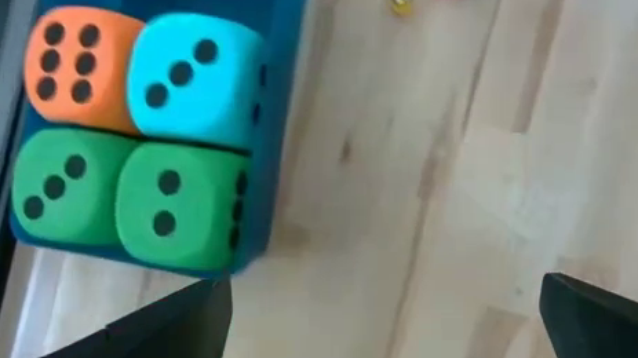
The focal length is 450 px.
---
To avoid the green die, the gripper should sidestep right.
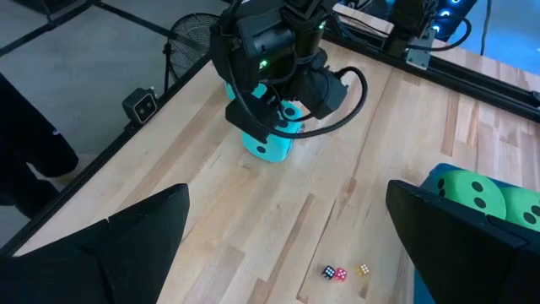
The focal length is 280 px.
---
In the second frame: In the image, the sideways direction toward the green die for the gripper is right.
